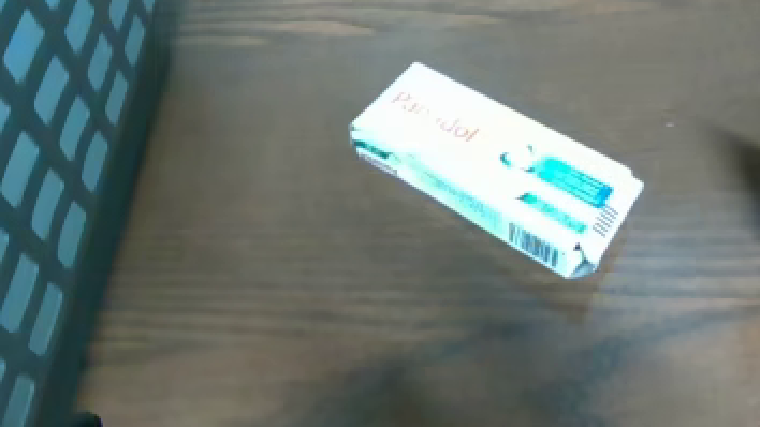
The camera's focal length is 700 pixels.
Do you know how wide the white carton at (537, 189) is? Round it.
Approx. 5 centimeters
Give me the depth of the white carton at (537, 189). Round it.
Approx. 30 centimeters
